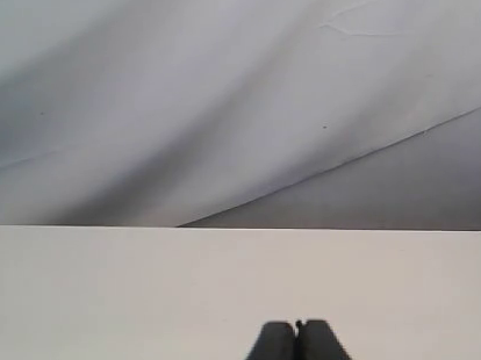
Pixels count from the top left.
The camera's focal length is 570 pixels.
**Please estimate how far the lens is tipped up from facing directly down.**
71°.

